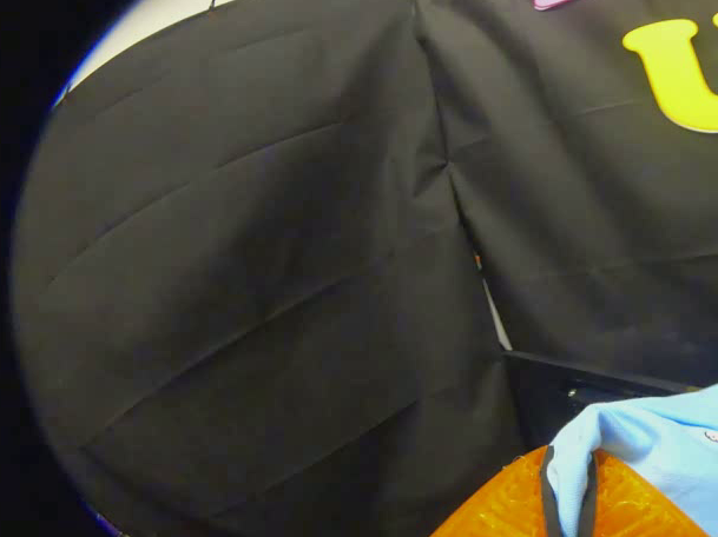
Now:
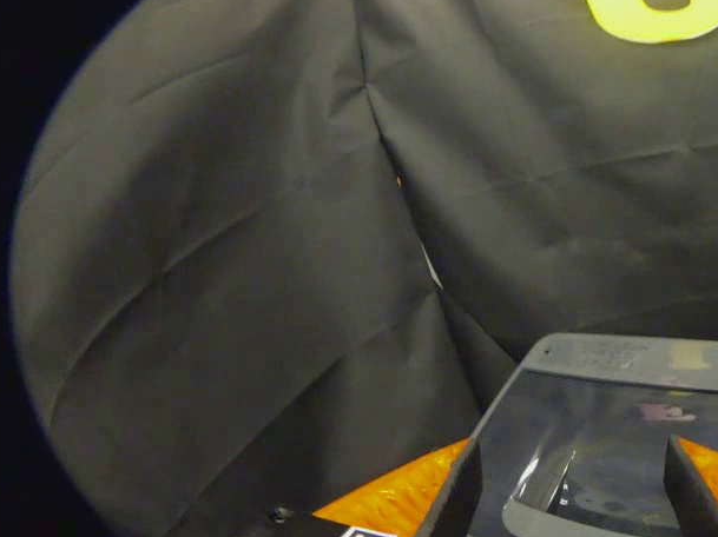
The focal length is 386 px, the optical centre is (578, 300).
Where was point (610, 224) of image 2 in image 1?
[666, 315]
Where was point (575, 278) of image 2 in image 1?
[630, 360]
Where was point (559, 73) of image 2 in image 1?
[626, 167]
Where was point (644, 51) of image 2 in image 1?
[708, 142]
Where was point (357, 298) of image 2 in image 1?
[434, 358]
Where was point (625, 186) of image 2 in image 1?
[683, 282]
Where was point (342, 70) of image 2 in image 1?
[424, 146]
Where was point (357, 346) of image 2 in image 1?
[429, 396]
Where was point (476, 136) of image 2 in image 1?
[549, 225]
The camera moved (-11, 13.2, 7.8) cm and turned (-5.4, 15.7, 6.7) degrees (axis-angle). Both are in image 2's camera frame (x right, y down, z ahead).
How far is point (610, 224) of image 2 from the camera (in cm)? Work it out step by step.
In image 1: (666, 315)
Lens distortion: too large to triangulate
Estimated depth ≈ 80.2 cm
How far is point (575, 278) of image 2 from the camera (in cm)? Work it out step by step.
In image 1: (630, 360)
Lens distortion: too large to triangulate
Estimated depth ≈ 84.2 cm
